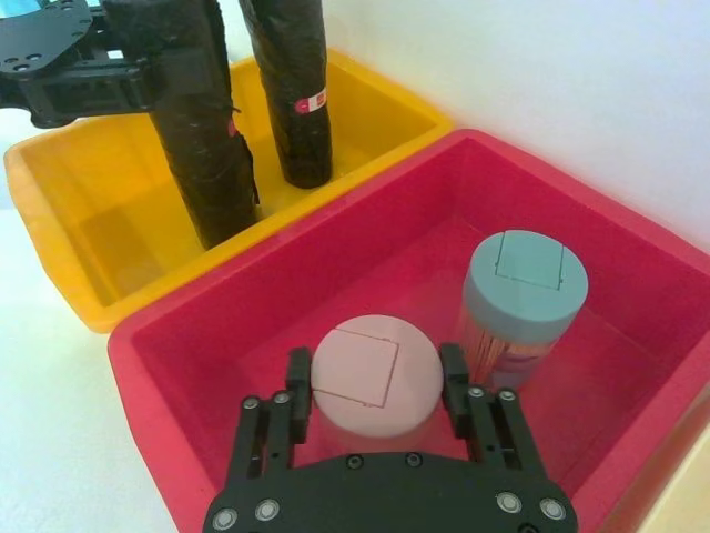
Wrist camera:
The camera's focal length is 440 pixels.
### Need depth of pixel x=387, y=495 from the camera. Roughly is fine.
The depth is 9 centimeters.

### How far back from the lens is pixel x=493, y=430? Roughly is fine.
Somewhere near 13 centimeters.

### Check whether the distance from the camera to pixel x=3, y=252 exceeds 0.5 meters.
No.

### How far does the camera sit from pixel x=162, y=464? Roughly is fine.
It's 16 centimeters away.

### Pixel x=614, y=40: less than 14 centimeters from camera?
No.

